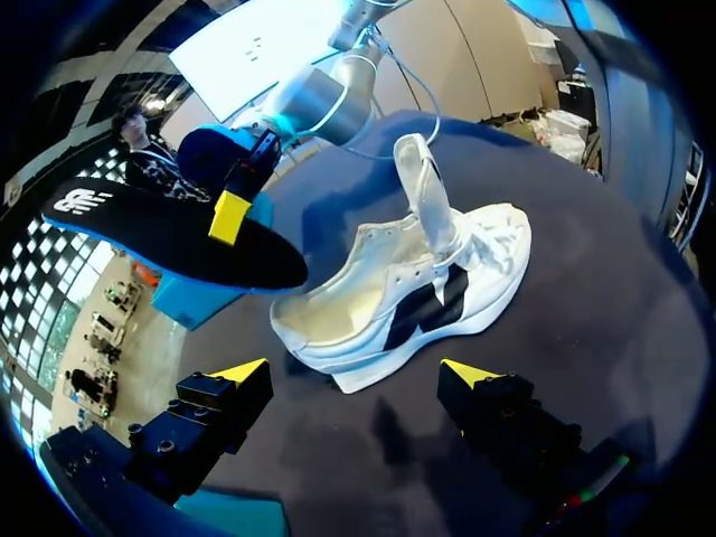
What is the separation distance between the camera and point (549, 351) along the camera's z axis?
0.160 meters

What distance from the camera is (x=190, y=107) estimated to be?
4.968ft

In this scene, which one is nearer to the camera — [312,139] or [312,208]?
[312,208]

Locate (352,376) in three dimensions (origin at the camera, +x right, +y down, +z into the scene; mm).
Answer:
(-3, 102, 221)

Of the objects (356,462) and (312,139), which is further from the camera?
(312,139)

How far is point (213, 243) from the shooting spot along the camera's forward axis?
5.71 inches

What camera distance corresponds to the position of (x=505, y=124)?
1.801m

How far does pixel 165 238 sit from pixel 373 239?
0.551 feet

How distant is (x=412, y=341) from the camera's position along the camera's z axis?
8.35 inches

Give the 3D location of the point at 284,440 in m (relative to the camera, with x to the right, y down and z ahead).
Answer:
(-0.088, 0.205, 0.230)

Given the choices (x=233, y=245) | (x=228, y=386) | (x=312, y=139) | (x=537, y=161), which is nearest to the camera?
(x=228, y=386)

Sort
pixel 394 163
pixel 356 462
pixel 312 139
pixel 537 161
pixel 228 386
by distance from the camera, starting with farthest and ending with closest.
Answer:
pixel 312 139
pixel 394 163
pixel 537 161
pixel 356 462
pixel 228 386

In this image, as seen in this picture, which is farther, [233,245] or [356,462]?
[356,462]

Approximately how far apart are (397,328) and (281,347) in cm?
21.4

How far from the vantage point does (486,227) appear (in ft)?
0.606

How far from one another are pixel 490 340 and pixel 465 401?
0.159 meters

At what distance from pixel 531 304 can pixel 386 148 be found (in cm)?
57.3

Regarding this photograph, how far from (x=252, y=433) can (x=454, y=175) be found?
1.777 feet

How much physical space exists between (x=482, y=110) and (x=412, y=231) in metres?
2.616

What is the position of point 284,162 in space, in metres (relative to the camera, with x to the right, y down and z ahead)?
(-0.576, -0.901, 1.708)

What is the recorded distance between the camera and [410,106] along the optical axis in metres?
1.750

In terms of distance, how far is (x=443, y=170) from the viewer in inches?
16.21

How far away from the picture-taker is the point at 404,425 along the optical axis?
19.1 cm
